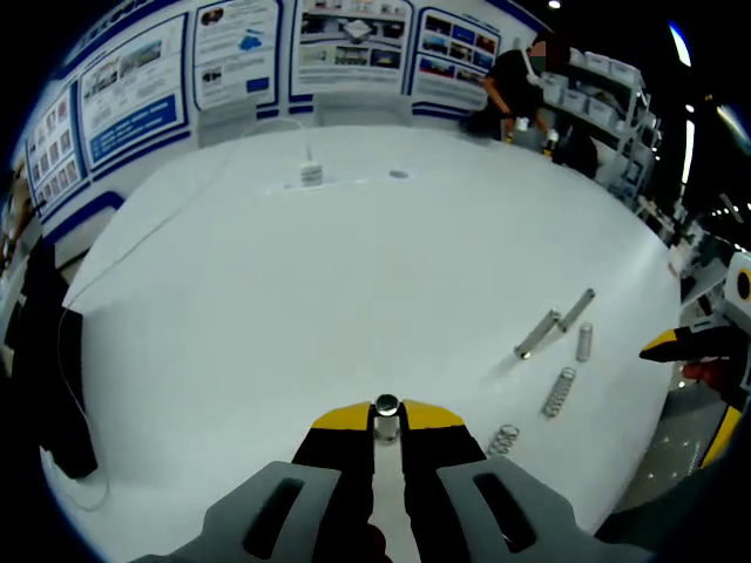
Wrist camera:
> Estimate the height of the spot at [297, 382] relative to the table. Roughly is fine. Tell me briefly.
The spot at [297, 382] is 0 centimeters above the table.
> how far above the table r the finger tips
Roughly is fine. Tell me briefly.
To bring its tips level with the table, the hand must descend 5 centimeters.
